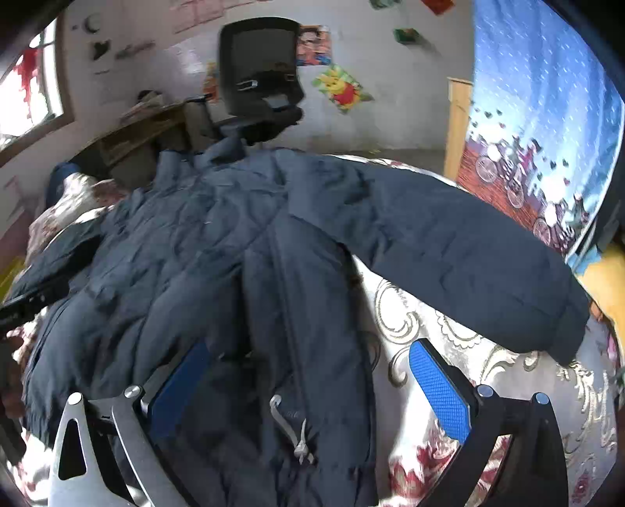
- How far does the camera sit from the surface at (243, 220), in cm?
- 33.7 centimetres
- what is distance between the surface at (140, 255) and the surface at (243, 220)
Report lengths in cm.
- 17.4 centimetres
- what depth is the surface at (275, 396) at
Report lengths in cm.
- 17.8 centimetres
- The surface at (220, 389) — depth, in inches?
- 7.1 inches
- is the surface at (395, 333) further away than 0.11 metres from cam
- yes
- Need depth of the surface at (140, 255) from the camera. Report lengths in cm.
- 30.3 centimetres
